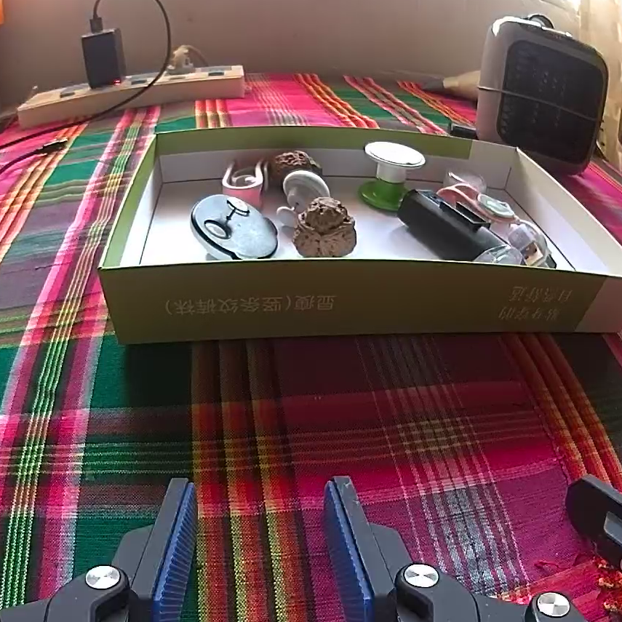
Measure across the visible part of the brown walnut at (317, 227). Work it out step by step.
Physical size ~ 2.5 cm
Opposite edges: (295, 227), (354, 227)
Size in pixels = 354 - 295 = 59 px
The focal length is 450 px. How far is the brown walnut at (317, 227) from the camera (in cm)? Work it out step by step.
Depth = focal length * physical size / size in pixels = 450 * 2.5 / 59 = 19.1 cm
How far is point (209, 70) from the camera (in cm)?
40.7
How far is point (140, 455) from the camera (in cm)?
13.8
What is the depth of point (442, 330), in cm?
16.7
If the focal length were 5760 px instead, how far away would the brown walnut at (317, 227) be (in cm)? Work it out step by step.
Depth = focal length * physical size / size in pixels = 5760 * 2.5 / 59 = 244.1 cm
